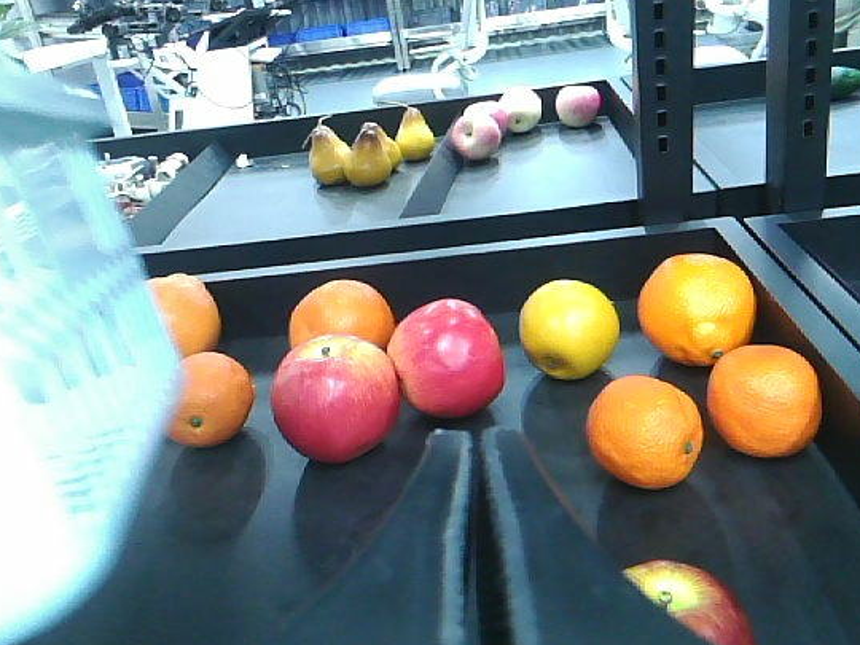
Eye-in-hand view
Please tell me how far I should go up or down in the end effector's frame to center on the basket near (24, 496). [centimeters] 8 centimetres down.
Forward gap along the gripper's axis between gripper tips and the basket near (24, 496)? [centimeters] 12 centimetres forward.
